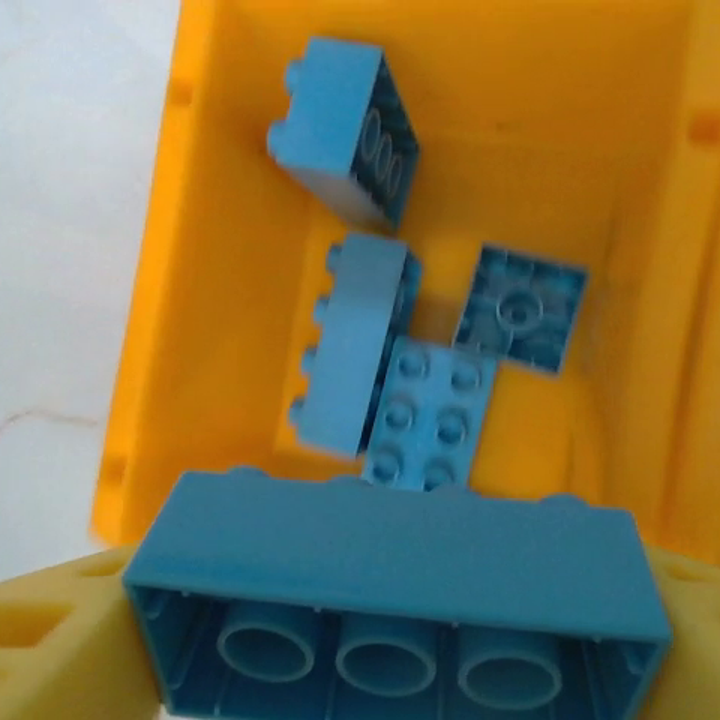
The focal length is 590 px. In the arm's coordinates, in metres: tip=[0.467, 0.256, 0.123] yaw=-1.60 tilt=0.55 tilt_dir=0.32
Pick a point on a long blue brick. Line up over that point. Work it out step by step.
Long blue brick: pixel (402, 564)
Spot straight below the gripper: (391, 570)
Error right in the image ≈ 0.007 m
Error up in the image ≈ 0.009 m
Image right, in the arm's axes = (cos(yaw), sin(yaw)) = (cos(-1.60), sin(-1.60)) = (-0.029, -1.000)
Image up, in the arm's axes = (-sin(yaw), cos(yaw)) = (1.000, -0.029)
Move = error right × image right + error up × image up = 0.007 × (-0.029, -1.000) + 0.009 × (1.000, -0.029) = (0.009, -0.007) m
Target = tip + move = (0.467, 0.256) + (0.009, -0.007) = (0.476, 0.249) m
Distance to move = √(0.009² + (-0.007)²) = 0.011 m
Lined up before moving (within 0.02 m)? 0.011 < 0.02, so yes
